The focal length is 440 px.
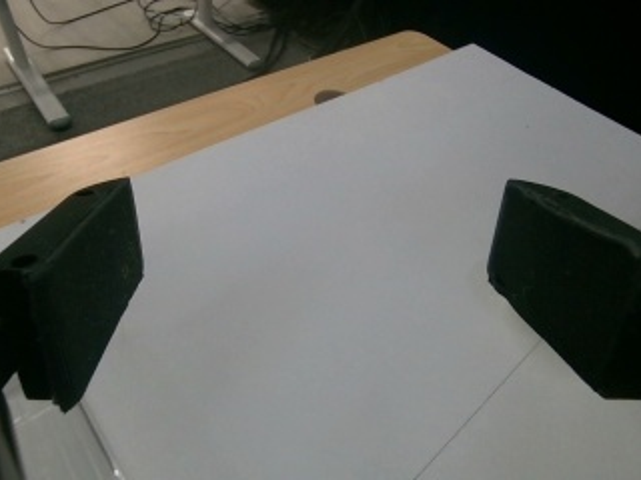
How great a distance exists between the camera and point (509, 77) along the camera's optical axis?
0.58 meters

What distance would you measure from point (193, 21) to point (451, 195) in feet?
6.35

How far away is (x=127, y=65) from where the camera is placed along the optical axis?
5.506 ft

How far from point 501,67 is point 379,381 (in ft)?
1.63

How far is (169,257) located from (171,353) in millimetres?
76

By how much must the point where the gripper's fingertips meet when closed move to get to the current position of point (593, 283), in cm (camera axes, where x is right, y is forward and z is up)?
(5.0, -3.0, -1.2)

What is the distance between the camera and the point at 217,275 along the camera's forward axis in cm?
30.5

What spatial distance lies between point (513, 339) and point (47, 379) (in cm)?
31.1

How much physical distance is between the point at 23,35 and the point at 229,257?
1955 mm

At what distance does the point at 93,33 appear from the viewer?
70.71 inches

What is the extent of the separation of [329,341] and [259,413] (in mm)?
66

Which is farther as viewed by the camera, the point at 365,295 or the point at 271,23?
the point at 271,23

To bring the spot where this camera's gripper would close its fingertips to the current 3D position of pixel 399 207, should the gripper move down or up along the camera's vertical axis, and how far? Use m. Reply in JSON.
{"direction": "up", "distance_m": 0.024}

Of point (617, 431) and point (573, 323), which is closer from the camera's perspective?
point (573, 323)

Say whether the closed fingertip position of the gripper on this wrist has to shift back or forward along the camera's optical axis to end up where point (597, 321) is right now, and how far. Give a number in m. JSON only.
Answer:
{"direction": "back", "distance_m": 0.030}

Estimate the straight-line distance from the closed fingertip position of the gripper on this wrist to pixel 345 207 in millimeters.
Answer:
266

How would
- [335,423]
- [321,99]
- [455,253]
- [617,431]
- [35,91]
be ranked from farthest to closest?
[35,91] > [321,99] > [455,253] > [617,431] > [335,423]

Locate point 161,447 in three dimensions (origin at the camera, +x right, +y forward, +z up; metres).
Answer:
(-0.086, 0.227, -0.112)

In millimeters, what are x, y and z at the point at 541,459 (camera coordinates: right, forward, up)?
(130, 264, -129)

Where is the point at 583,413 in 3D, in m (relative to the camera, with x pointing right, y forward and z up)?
(0.168, 0.289, -0.111)

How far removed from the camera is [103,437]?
0.22m

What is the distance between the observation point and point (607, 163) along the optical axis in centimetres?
48.7

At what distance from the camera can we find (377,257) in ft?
1.12

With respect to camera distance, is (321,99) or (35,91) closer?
(321,99)

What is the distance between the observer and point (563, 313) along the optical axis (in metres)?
0.09

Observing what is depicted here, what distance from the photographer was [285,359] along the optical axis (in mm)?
273

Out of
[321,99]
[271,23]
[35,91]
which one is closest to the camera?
[321,99]
